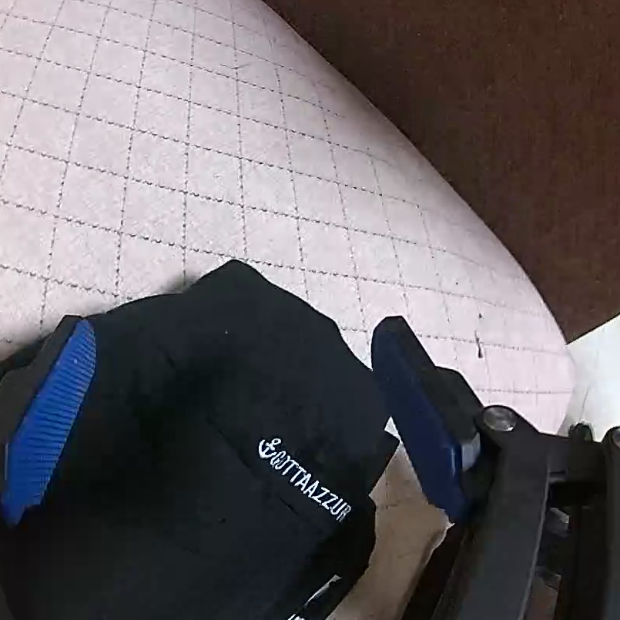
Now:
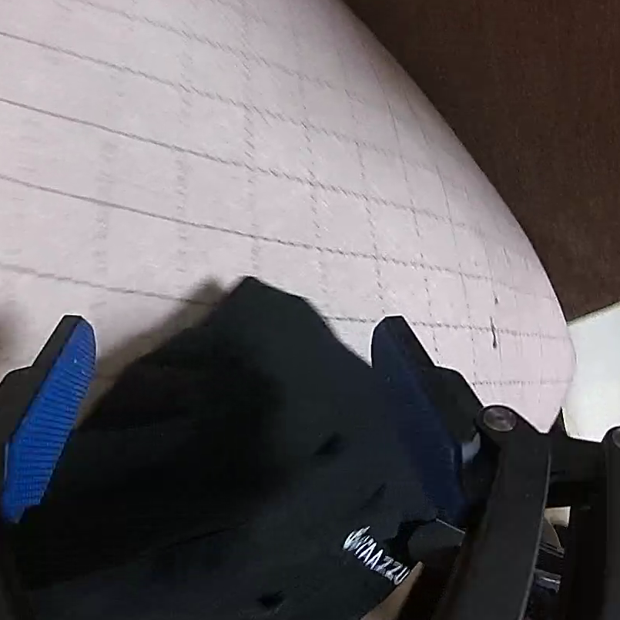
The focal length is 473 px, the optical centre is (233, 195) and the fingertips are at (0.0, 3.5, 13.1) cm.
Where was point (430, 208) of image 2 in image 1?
[410, 235]
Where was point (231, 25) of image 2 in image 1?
[226, 91]
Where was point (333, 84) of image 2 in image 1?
[316, 136]
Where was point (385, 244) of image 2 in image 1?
[365, 266]
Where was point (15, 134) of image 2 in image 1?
[48, 179]
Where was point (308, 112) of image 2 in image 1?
[294, 160]
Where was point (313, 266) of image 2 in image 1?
[297, 284]
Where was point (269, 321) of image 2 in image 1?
[260, 312]
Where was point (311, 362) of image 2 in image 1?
[303, 355]
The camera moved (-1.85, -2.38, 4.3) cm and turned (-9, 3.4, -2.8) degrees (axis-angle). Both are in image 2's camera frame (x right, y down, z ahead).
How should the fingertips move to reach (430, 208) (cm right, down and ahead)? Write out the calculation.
In image 1: (410, 235)
Lens distortion: small
Without the rotation = (410, 235) rotated by (9, -3.4, 2.8) degrees = (378, 168)
Shift in x = 378 − 430 = -52 px
Pixels from centre = 378 − 233 = 145 px
Depth = (focal length × move right − pixels from centre × move ahead) / shift = (473 × (-1.85) − 145 × 4.3) / (-52) = (-875.05 − 623.5) / (-52) = -1498.55 / (-52) = 28.8 cm
Right of the camera ≈ 12.8 cm
Down from the camera ≈ 0.9 cm
Offset = (right, down, depth) − fingertips = (12.8, 0.9, 28.8) − (0.0, 3.5, 13.1) = (12.8, -2.6, 15.7) cm
Is that point where the fingertips would close? no
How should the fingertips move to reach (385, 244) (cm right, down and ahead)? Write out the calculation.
In image 1: (365, 266)
Lens distortion: small
Without the rotation = (365, 266) rotated by (9, -3.4, 2.8) degrees = (332, 196)
Shift in x = 332 − 385 = -53 px
Pixels from centre = 332 − 233 = 99 px
Depth = (focal length × move right − pixels from centre × move ahead) / shift = (473 × (-1.85) − 99 × 4.3) / (-53) = (-875.05 − 425.7) / (-53) = -1300.75 / (-53) = 24.5 cm
Right of the camera ≈ 8.2 cm
Down from the camera ≈ 2.7 cm
Offset = (right, down, depth) − fingertips = (8.2, 2.7, 24.5) − (0.0, 3.5, 13.1) = (8.2, -0.8, 11.4) cm
Is that point where the fingertips would close? no
